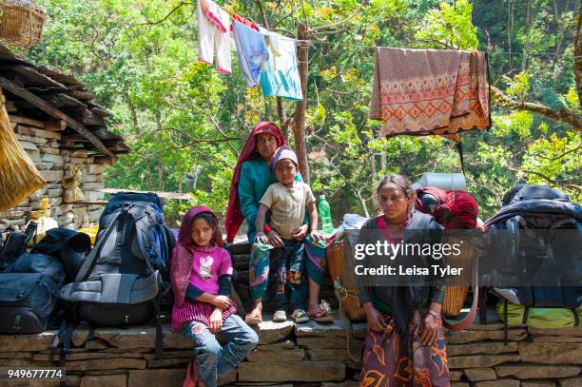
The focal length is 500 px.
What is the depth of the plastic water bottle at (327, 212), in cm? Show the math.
Edges: (321, 194), (329, 236)
Real size ~ 30.9 cm
Size in the image = sqrt((329 - 321)**2 + (236 - 194)**2) = 43 px
Distance = focal length * real size / size in the image = 500 * 30.9 / 43 = 359.3 cm
